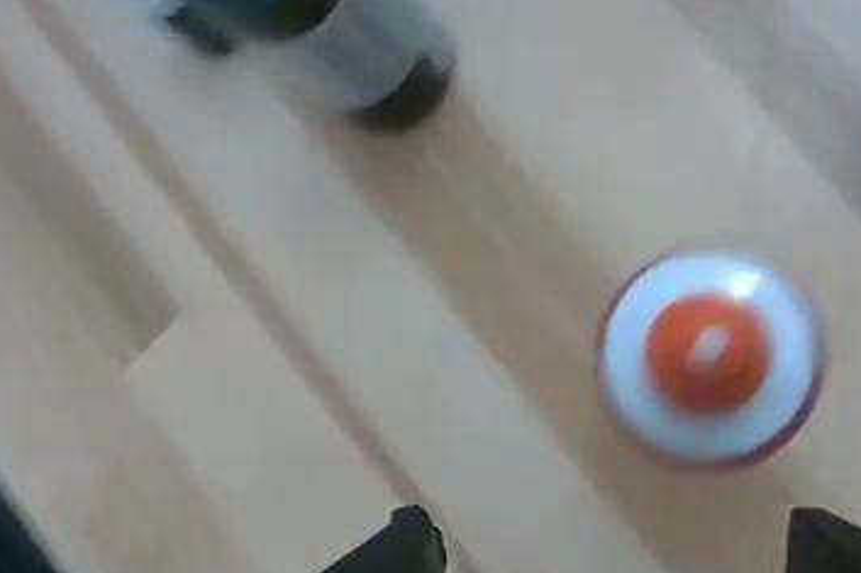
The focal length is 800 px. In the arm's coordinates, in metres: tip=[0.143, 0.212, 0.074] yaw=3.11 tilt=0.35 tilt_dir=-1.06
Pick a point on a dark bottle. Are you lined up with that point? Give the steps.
Dark bottle: pixel (335, 8)
Where the gripper would land: (651, 454)
Error right in the picture ≈ -0.057 m
Error up in the picture ≈ 0.090 m
Picture right, in the arm's axes = (cos(yaw), sin(yaw)) = (cos(3.11), sin(3.11)) = (-1.000, 0.032)
Picture up, in the arm's axes = (-sin(yaw), cos(yaw)) = (-0.032, -1.000)
Move = error right × picture right + error up × picture up = -0.057 × (-1.000, 0.032) + 0.090 × (-0.032, -1.000) = (0.054, -0.092) m
New position = tip + move = (0.143, 0.212) + (0.054, -0.092) = (0.197, 0.120) m
Distance to move = √(0.054² + (-0.092)²) = 0.107 m
Lined up (within 0.02 m)? 0.107 ≥ 0.02, so no
